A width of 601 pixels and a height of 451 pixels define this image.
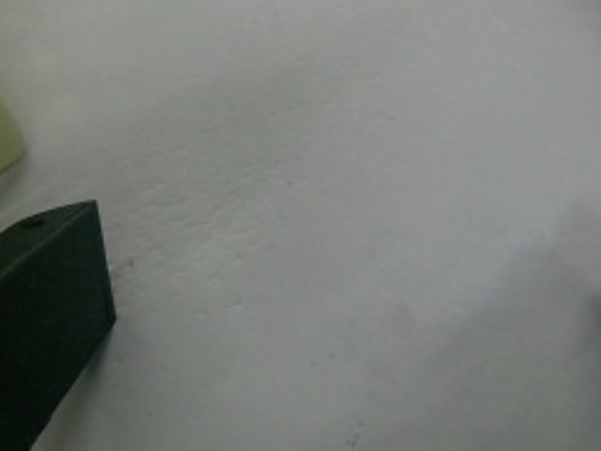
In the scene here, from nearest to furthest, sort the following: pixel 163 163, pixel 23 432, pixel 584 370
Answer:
1. pixel 23 432
2. pixel 584 370
3. pixel 163 163

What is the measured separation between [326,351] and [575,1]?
0.363 ft

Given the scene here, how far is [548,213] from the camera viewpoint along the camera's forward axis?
107 millimetres

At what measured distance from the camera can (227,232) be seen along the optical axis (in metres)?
0.11

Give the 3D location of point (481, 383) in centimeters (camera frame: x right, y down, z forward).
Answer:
(3.2, 2.8, 9.3)

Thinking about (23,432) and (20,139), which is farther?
(20,139)

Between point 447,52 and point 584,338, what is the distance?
72mm

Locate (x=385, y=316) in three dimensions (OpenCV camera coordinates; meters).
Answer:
(0.016, 0.017, 0.098)

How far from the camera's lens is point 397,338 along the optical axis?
0.317 feet

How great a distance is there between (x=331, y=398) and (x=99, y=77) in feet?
0.29

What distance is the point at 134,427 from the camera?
91mm

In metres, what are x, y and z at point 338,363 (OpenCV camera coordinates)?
(0.007, 0.025, 0.095)

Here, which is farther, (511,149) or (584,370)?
(511,149)

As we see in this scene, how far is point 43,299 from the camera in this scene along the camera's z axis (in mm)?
72

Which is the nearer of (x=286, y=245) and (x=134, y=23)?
(x=286, y=245)

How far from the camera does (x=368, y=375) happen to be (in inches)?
3.69

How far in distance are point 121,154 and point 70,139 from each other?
1.2 cm

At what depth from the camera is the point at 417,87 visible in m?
0.12

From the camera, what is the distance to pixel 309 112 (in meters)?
0.12

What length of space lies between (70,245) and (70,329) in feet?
0.04

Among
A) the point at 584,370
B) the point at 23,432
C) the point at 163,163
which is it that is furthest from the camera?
the point at 163,163

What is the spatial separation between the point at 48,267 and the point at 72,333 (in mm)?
11

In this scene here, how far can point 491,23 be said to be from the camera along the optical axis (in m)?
0.13
